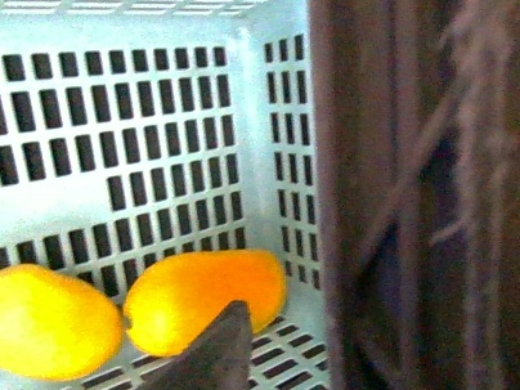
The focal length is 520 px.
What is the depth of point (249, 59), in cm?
34.4
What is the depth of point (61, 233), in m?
0.294
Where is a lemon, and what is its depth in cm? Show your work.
Pixel: (43, 325)
Edges: (25, 375), (59, 275)
Size in pixels = √((59 - 25)² + (375 - 275)²) = 106 px
Actual size ≈ 5.4 cm
Distance = focal length × actual size / size in pixels = 520 × 5.4 / 106 = 26.5 cm
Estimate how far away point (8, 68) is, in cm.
26.5
